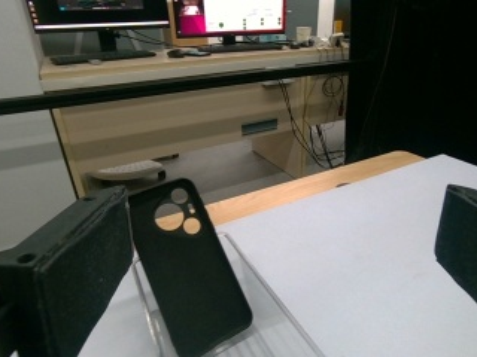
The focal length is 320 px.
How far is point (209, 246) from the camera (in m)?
0.334
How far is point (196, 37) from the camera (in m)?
1.745
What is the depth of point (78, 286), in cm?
6.6
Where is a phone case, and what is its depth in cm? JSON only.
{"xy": [188, 280], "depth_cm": 31.6}
